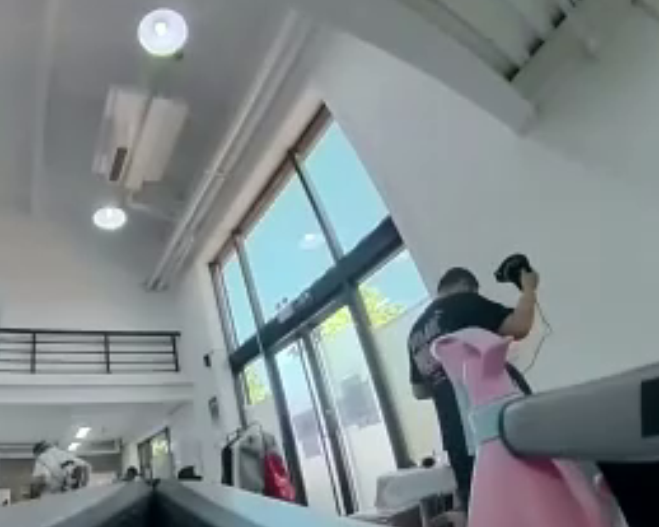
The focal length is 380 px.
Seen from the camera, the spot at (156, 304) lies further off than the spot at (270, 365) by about 4.6 feet.
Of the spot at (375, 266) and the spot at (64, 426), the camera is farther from the spot at (64, 426).
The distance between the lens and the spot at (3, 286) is 14.7 feet.
